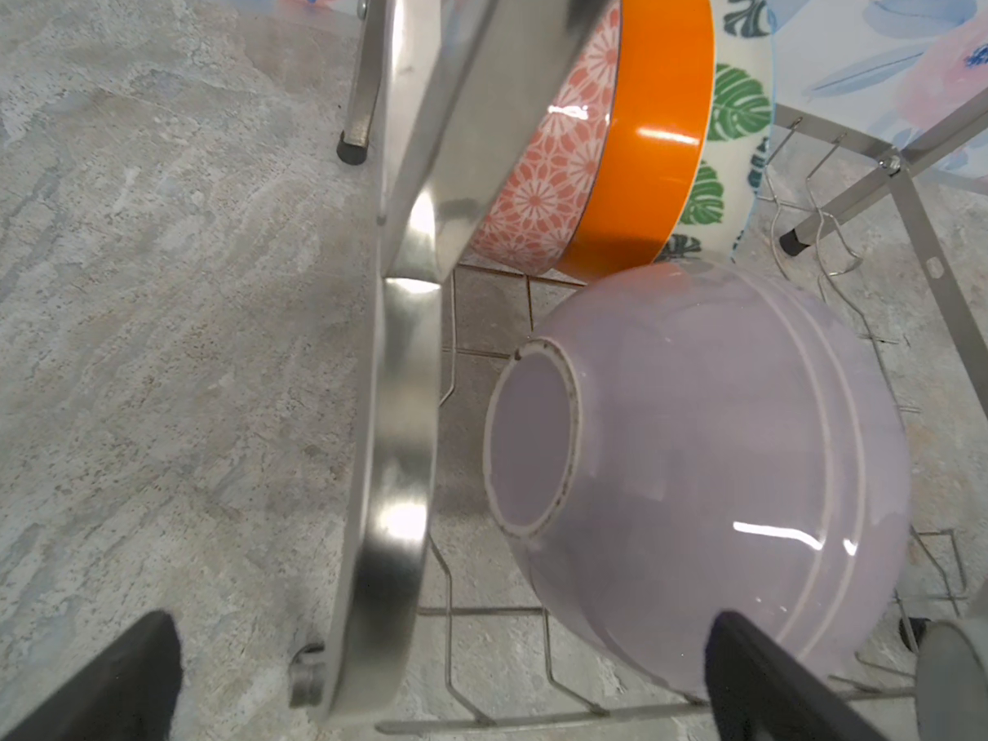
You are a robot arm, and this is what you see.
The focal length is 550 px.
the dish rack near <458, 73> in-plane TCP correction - 0 centimetres right / 8 centimetres up
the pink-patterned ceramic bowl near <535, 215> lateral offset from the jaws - 3 centimetres right
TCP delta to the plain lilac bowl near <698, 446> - 6 centimetres right / 1 centimetre up / 3 centimetres forward
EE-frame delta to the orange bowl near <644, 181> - 6 centimetres right / 5 centimetres up / 11 centimetres forward
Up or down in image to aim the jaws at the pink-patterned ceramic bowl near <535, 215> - up
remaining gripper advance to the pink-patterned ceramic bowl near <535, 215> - 11 centimetres
